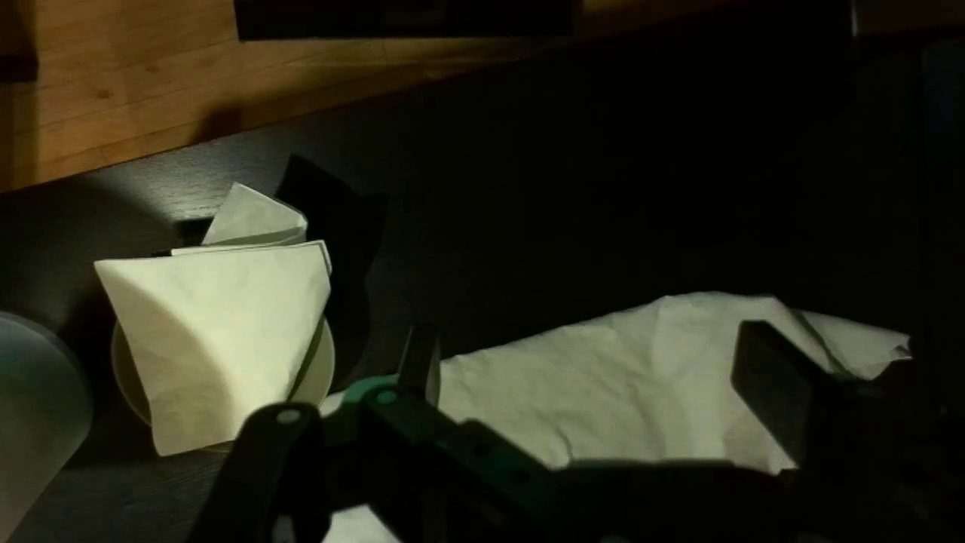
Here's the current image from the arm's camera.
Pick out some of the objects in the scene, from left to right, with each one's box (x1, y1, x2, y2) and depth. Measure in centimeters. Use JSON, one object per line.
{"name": "white cloth", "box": [95, 184, 331, 456], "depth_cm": 42.2}
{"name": "beige bowl", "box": [111, 319, 335, 453], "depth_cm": 46.6}
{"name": "white paper napkin", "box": [201, 183, 308, 245], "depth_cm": 40.6}
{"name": "white cloth", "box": [325, 293, 907, 543], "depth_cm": 56.3}

